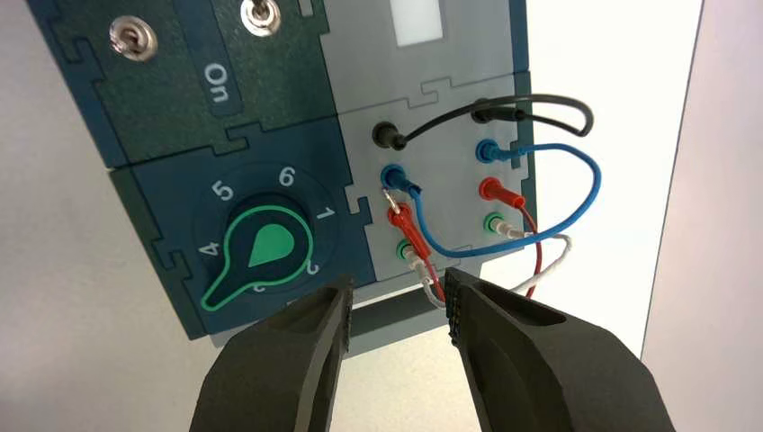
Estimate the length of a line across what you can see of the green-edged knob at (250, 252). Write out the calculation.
Actual size ≈ 4.1 cm
Edges: (236, 215), (265, 290)
Apparent size = √((265 - 236)² + (290 - 215)²) = 80 px
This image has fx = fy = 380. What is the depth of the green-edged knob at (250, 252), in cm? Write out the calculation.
Depth = focal length · actual size / apparent size = 380 · 4.1 / 80 = 19.5 cm
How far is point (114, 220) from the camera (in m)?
0.263
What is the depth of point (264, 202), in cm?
18.4
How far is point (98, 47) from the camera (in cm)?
16.1
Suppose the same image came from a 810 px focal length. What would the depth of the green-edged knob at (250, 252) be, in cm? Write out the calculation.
Depth = focal length · actual size / apparent size = 810 · 4.1 / 80 = 41.5 cm
